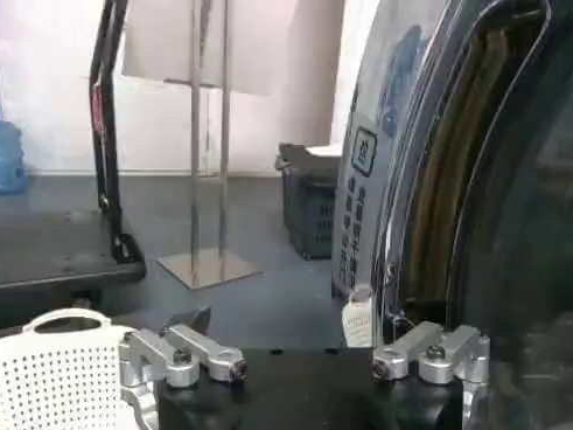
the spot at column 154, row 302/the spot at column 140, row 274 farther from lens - the spot at column 154, row 302
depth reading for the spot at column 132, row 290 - 4.1 feet
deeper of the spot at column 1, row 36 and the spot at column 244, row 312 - the spot at column 1, row 36
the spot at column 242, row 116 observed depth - 9.6 feet
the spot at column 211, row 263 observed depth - 4.8 feet
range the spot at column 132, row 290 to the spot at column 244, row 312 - 1.3 feet
